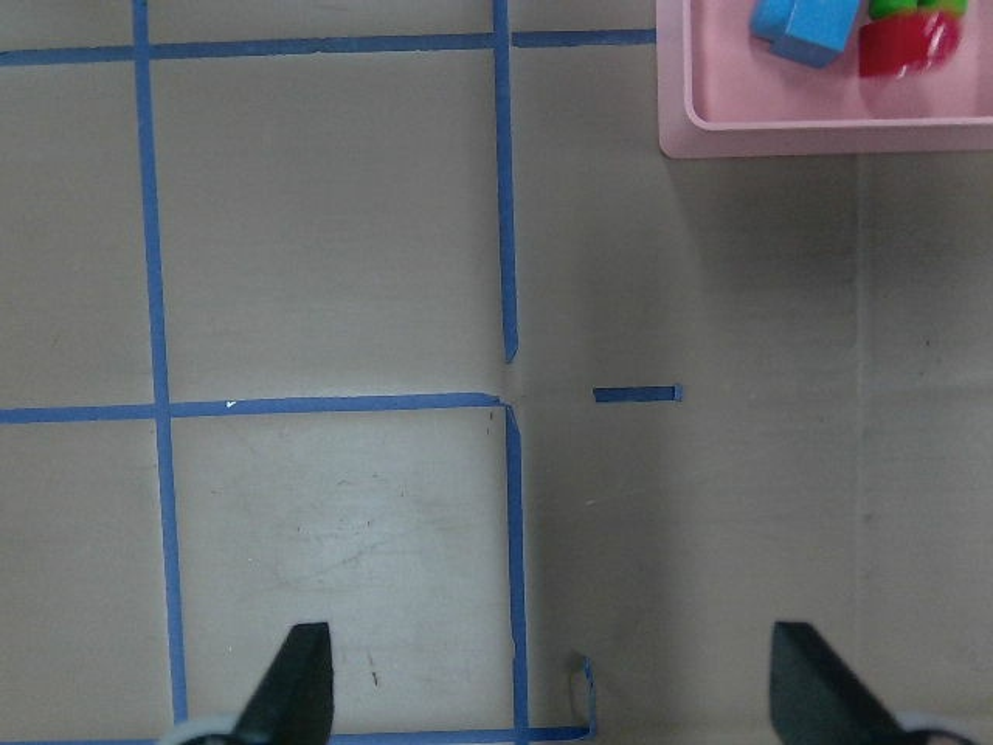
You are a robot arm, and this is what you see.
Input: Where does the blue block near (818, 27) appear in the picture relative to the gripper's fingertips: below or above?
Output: The blue block near (818, 27) appears above the gripper's fingertips in the picture.
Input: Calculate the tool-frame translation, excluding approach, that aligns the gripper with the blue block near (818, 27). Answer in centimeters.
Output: In the end effector's frame, pointing the fingers straight at the blue block near (818, 27) calls for a shift of 18.2 cm to the right and 23.9 cm up.
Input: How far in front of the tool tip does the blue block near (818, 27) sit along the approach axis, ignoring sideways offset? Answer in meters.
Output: Around 0.314 m forward.
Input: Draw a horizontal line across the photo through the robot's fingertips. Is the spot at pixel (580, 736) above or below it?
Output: In the photo, the spot at pixel (580, 736) is below the robot's fingertips.
